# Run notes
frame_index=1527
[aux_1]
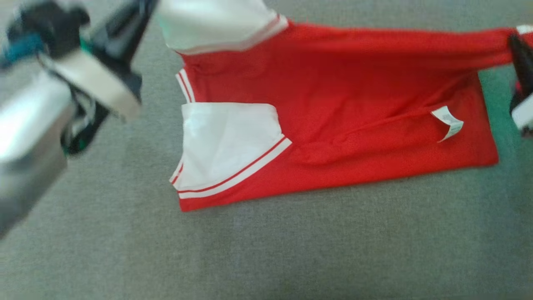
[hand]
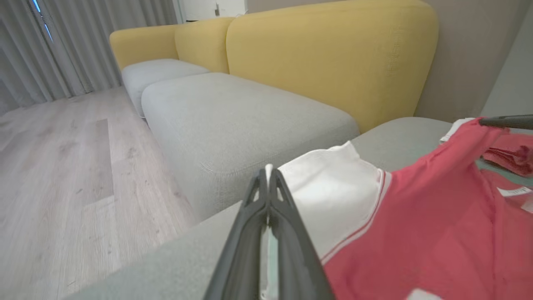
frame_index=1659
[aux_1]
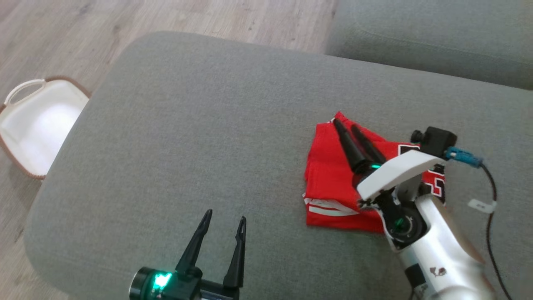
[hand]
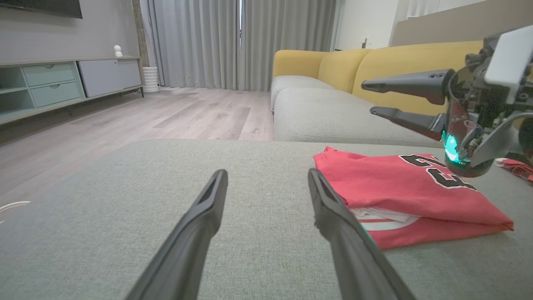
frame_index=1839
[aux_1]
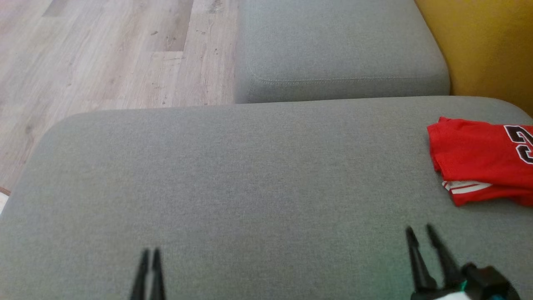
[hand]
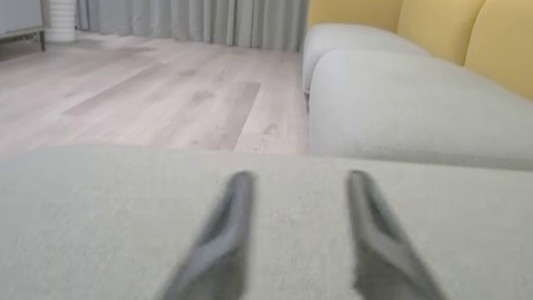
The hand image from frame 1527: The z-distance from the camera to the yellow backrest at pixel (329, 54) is 0.737 m.
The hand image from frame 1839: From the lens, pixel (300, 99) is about 2.197 m away.
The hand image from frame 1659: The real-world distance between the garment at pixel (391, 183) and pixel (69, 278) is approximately 0.366 m.
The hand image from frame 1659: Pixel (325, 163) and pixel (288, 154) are 0.109 m apart.
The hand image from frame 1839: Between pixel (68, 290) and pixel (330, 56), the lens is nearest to pixel (68, 290).
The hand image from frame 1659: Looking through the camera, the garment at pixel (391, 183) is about 0.267 m away.
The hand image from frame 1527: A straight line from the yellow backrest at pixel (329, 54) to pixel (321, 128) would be 0.330 m long.
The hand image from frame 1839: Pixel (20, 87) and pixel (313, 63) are 1.362 m apart.
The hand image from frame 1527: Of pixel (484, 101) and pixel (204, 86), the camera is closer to pixel (484, 101).
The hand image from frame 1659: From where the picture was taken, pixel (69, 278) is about 0.174 m away.
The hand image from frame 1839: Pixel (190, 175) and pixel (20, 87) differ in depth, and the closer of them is pixel (190, 175).
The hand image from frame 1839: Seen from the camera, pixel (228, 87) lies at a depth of 2.310 m.
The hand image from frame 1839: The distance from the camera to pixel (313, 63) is 1.841 m.
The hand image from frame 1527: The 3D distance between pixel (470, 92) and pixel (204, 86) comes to 1.049 m.
